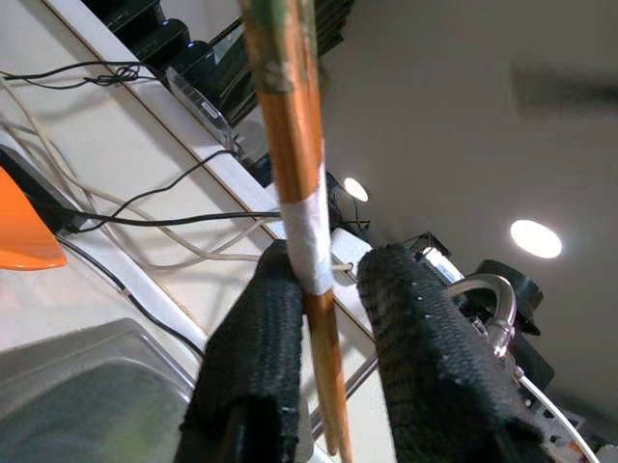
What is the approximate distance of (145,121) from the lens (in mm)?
575

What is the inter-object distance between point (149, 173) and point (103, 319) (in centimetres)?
23.5

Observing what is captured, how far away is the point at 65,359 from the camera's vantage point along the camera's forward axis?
29.4 centimetres

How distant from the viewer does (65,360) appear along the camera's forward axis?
0.294 m

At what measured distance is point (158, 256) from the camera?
557 mm

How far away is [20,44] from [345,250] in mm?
564

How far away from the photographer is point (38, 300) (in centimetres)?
33.3

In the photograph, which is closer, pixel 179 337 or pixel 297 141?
pixel 297 141

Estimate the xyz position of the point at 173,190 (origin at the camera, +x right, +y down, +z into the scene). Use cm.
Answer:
(-19.8, -5.5, 56.0)

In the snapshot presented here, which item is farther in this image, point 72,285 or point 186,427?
point 72,285

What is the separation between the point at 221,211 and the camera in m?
0.574

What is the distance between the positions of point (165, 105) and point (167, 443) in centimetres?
44.2

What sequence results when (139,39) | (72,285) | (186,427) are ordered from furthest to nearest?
(139,39), (72,285), (186,427)

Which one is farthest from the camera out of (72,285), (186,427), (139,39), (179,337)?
(139,39)

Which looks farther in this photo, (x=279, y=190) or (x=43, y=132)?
(x=43, y=132)

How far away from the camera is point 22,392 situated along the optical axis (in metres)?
0.231

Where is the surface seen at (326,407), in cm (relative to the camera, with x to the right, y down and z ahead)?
(0.6, 5.7, 12.2)

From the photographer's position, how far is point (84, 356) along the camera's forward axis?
0.322 meters

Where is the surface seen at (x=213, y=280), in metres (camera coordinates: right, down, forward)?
(-0.140, 0.076, 0.566)

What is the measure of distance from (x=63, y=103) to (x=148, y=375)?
41.8 centimetres

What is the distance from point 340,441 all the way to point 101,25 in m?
0.648

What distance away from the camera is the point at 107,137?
0.562 m

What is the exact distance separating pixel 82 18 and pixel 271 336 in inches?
26.50
